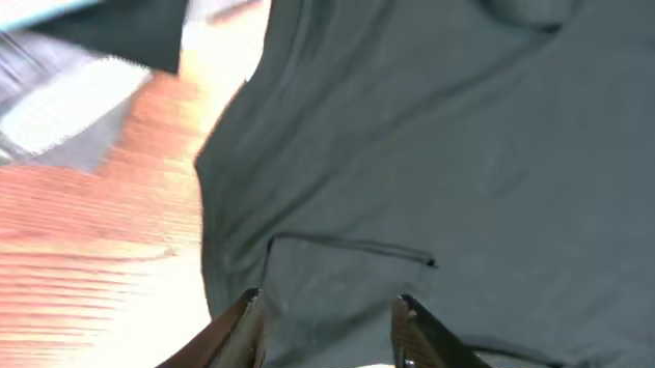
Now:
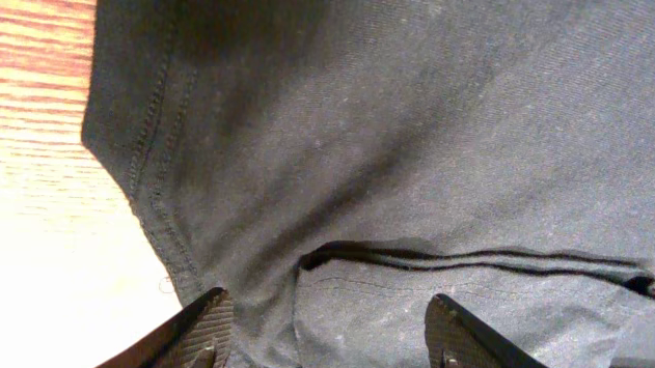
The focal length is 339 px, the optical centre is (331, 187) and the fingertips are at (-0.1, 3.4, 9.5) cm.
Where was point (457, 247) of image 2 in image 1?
[346, 234]
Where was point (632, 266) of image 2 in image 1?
[425, 254]
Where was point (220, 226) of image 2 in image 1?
[239, 213]
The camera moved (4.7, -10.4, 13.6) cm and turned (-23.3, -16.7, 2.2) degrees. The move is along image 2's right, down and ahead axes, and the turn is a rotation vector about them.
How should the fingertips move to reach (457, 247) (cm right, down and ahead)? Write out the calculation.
Same point in image 1: (346, 234)
Lens distortion: small
Corrected for the turn = (346, 234) rotated by (23.3, 16.7, -2.2) degrees = (452, 88)
Parallax in y = 88 - 247 = -159 px
Pixels from centre = 88 - 187 = -99 px
Depth = (focal length * move down - pixels from centre * move ahead) / parallax = (339 * (-10.4) - (-99) * 13.6) / (-159) = (-3525.6 - (-1346.4)) / (-159) = -2179.2 / (-159) = 13.7 cm
Right of the camera = (x - centre x) * depth / focal length = (457 - 331) * 13.7 / 339 = 5.1 cm
Down from the camera = (y - centre y) * depth / focal length = (247 - 187) * 13.7 / 339 = 2.4 cm
From the fingertips = (right, down, depth) - fingertips = (5.1, 2.4, 13.7) - (-0.1, 3.4, 9.5) = (5.2, -1.0, 4.2) cm
Between the fingers? no
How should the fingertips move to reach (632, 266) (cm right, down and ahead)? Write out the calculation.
Same point in image 1: (425, 254)
Lens distortion: small
Corrected for the turn = (425, 254) rotated by (23.3, 16.7, -2.2) degrees = (547, 106)
Parallax in y = 106 - 266 = -160 px
Pixels from centre = 106 - 187 = -81 px
Depth = (focal length * move down - pixels from centre * move ahead) / parallax = (339 * (-10.4) - (-81) * 13.6) / (-160) = (-3525.6 - (-1101.6)) / (-160) = -2424 / (-160) = 15.2 cm
Right of the camera: about 13.7 cm
Down from the camera: about 3.6 cm
From the fingertips = (right, down, depth) - fingertips = (13.7, 3.6, 15.2) - (-0.1, 3.4, 9.5) = (13.8, 0.2, 5.7) cm
Between the fingers? no
